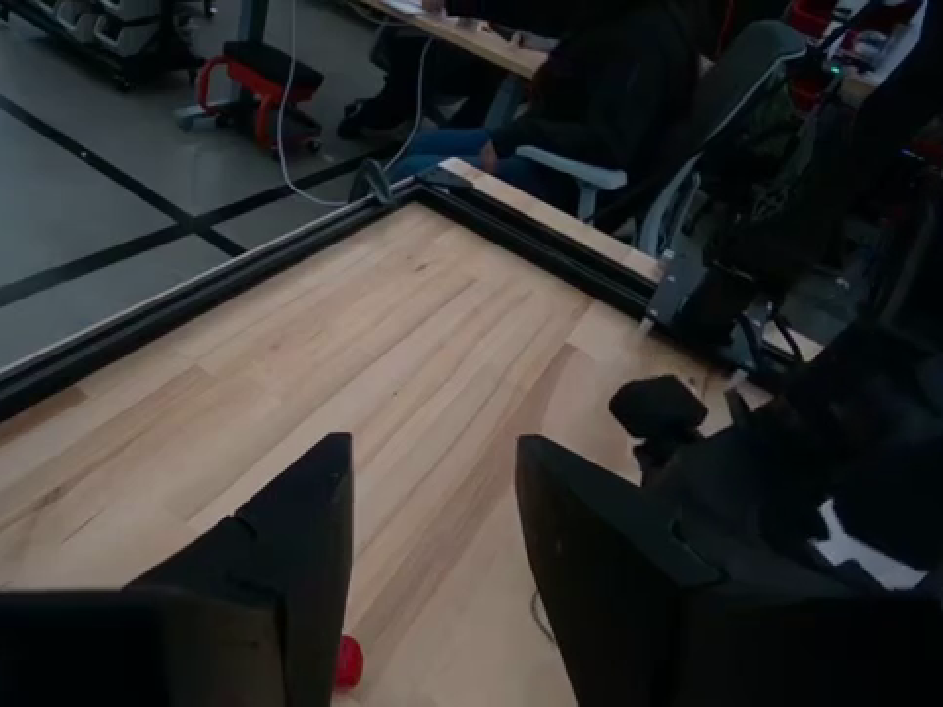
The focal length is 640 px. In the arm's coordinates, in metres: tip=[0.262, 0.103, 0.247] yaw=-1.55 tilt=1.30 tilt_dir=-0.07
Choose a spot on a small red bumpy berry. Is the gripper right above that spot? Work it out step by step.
Small red bumpy berry: at (356, 668)
Spot straight below the gripper: below the image
Gap right in the image ~ 0.048 m
Gap up in the image ~ 0.092 m
Image right, in the arm's axes = (cos(yaw), sin(yaw)) = (cos(-1.55), sin(-1.55)) = (0.021, -1.000)
Image up, in the arm's axes = (-sin(yaw), cos(yaw)) = (1.000, 0.021)
Move = gap right * image right + gap up * image up = 0.048 * (0.021, -1.000) + 0.092 * (1.000, 0.021) = (0.093, -0.046) m
Target = tip + move = (0.262, 0.103) + (0.093, -0.046) = (0.355, 0.057) m
Distance to move = sqrt(0.093**2 + (-0.046)**2) = 0.104 m
Lined up (within 0.02 m)? 0.104 >= 0.02, so no
